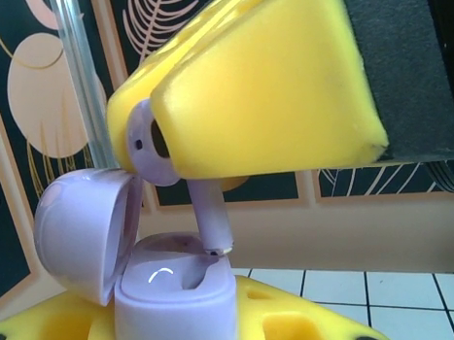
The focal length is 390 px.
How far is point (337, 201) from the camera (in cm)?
72.0
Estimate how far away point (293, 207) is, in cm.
75.7
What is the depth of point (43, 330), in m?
0.065
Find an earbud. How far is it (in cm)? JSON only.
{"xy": [148, 151], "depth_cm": 6.6}
